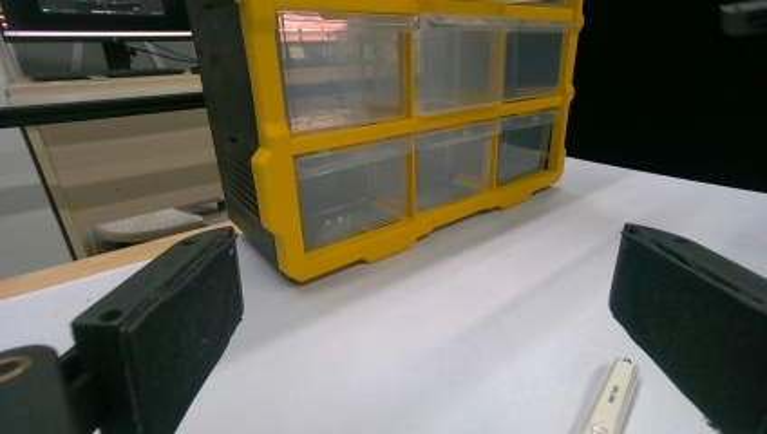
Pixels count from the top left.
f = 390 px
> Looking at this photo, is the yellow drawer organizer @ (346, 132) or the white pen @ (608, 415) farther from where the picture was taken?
yellow drawer organizer
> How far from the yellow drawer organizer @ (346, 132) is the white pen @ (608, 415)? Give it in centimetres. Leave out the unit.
24.4
